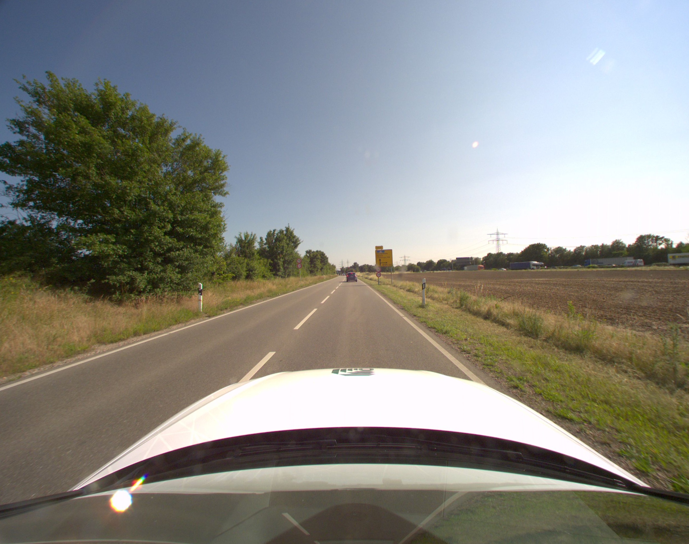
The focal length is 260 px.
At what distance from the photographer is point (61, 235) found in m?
11.0

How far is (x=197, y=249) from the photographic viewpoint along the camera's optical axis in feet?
40.7

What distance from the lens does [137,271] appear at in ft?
34.6

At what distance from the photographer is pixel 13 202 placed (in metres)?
9.88

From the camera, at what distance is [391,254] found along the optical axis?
1211 inches

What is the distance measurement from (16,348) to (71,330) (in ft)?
3.53

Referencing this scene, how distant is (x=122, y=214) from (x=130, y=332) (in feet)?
17.1

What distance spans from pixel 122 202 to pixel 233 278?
1099 centimetres

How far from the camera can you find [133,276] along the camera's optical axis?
10.1 metres

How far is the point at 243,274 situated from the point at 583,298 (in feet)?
72.1

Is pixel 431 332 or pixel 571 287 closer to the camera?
pixel 431 332

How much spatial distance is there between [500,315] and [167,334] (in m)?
9.36

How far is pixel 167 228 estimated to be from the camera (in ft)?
35.3

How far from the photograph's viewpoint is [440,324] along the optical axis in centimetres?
714

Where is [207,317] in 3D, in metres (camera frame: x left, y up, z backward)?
(5.51, -1.78, -10.00)

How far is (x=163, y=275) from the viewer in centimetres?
1047

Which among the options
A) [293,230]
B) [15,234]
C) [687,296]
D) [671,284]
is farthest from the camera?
[293,230]

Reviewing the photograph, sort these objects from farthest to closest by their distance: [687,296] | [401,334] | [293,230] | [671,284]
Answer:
[293,230]
[671,284]
[687,296]
[401,334]

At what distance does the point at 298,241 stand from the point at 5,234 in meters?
28.6

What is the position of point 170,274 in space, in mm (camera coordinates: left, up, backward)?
(7517, -169, -10827)

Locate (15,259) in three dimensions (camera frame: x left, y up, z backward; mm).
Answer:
(11130, 343, -8579)

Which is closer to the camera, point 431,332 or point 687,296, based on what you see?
point 431,332

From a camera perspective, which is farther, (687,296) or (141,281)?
(687,296)
